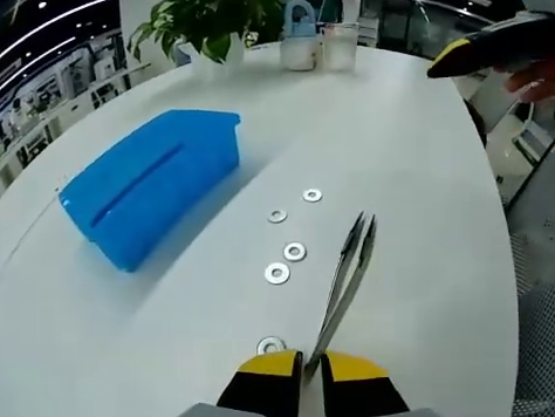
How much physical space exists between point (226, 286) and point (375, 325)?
9.6cm

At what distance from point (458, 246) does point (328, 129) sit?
210 millimetres

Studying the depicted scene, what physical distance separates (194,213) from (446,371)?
21.9 centimetres

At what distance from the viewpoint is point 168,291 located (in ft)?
0.504

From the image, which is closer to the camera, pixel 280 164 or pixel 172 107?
pixel 280 164

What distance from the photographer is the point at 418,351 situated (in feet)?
0.346

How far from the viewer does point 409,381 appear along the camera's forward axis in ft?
0.310

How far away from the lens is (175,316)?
0.139 m

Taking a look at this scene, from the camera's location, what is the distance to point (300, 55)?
53.9 cm

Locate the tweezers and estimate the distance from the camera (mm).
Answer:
(337, 287), 142 mm

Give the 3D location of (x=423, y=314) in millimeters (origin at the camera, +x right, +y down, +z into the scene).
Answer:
(88, 65, 122)

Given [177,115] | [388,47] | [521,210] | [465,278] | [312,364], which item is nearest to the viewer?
[312,364]

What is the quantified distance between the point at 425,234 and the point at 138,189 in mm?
216

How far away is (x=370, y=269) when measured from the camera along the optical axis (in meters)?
0.151

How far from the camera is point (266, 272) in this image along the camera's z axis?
0.518 feet

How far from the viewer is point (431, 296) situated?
0.129 meters

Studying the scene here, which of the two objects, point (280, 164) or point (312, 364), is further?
point (280, 164)

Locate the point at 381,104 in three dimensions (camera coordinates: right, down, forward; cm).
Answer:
(17.0, -18.1, 36.8)
